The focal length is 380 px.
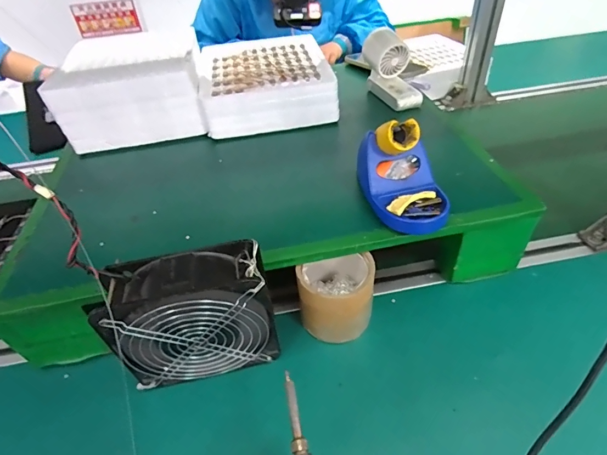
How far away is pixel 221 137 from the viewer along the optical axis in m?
0.569

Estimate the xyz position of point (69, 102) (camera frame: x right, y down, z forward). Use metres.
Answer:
(-0.316, -0.169, 0.512)

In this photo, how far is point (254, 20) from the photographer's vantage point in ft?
2.957

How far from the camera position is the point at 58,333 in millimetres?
398

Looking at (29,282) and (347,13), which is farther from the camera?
(347,13)

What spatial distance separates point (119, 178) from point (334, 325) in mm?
375

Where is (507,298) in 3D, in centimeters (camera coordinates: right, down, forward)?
(24.9, 8.7, 46.2)

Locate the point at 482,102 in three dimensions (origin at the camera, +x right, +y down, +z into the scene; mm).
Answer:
(384, -267, 811)

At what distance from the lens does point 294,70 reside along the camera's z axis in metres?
0.594

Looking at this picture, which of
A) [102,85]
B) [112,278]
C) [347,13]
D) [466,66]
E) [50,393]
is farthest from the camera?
[347,13]

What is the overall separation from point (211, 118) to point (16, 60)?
0.918 m

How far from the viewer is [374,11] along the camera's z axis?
39.78 inches

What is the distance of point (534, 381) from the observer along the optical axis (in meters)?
0.386

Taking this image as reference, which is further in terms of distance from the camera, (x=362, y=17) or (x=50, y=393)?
(x=362, y=17)

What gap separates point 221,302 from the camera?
33.4cm

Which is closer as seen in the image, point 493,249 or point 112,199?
point 493,249

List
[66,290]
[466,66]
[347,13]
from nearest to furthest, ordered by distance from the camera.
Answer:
[66,290]
[466,66]
[347,13]

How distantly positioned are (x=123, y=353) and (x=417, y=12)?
207.2cm

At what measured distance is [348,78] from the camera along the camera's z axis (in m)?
0.782

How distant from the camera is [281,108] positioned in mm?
549

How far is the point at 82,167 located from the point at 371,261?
0.445 metres

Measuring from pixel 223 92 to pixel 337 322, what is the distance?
14.52 inches

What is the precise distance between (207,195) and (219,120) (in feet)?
0.367
